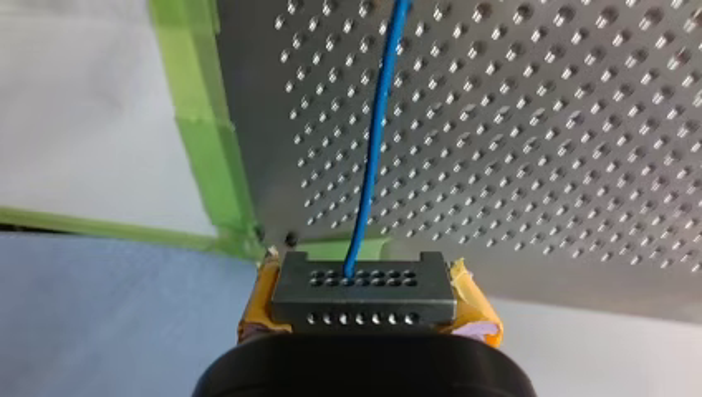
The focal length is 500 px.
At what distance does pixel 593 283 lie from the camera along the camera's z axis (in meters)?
0.383

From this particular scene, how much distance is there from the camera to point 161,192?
0.421 m

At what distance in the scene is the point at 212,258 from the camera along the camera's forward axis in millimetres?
484

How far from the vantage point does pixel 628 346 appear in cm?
43.5

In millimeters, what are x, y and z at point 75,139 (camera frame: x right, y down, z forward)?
(-220, -58, 397)

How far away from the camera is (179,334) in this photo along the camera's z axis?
54.9cm

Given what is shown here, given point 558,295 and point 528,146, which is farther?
point 558,295

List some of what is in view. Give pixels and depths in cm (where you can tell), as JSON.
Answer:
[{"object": "blue cable", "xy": [376, 139]}, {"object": "perforated table", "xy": [537, 124], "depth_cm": 29.7}]

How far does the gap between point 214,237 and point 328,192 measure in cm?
13.9

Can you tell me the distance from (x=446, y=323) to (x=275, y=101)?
0.804 ft

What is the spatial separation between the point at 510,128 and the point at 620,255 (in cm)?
13.7

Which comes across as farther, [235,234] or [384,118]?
[235,234]

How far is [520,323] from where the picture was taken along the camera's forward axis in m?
0.442

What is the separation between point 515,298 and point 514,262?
4.7cm

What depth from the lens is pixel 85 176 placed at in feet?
1.401

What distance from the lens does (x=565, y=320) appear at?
42.5 centimetres

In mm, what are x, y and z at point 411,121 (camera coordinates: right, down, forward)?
(37, -57, 313)

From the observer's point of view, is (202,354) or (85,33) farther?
(202,354)
